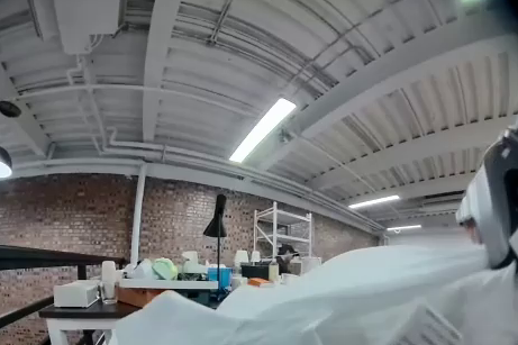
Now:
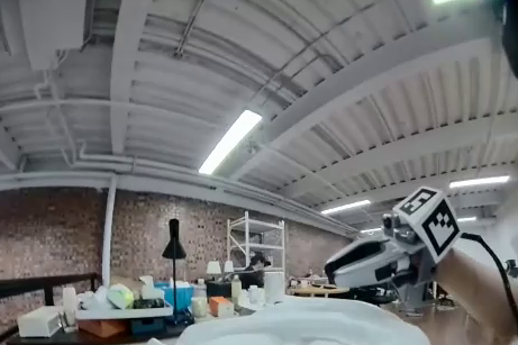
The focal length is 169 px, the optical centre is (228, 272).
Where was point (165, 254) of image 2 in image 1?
[208, 233]
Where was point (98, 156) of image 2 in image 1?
[128, 143]
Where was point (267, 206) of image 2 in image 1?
[295, 198]
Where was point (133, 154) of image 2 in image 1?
[163, 142]
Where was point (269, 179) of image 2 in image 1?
[297, 170]
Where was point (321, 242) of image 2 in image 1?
[347, 238]
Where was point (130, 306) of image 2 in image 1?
[175, 278]
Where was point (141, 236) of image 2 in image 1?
[169, 224]
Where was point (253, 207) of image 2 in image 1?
[280, 198]
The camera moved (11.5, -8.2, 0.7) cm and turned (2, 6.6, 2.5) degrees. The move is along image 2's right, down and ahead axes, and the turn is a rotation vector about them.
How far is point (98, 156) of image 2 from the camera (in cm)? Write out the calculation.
Match in image 1: (128, 143)
Lens distortion: too large to triangulate
Estimated depth ≈ 174.6 cm
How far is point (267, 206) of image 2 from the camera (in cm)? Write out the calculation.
Match in image 1: (295, 198)
Lens distortion: too large to triangulate
Estimated depth ≈ 389.4 cm
